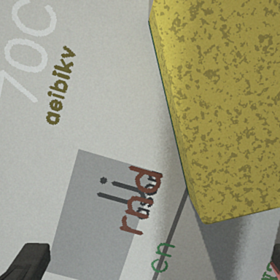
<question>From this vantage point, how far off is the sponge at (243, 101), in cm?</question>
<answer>12.0cm</answer>
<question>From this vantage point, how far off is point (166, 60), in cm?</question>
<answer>11.7cm</answer>
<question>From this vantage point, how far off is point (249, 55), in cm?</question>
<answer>11.6cm</answer>
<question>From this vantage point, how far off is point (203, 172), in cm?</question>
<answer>12.7cm</answer>
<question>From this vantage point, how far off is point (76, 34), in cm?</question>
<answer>14.7cm</answer>
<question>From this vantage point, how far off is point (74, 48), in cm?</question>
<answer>14.8cm</answer>
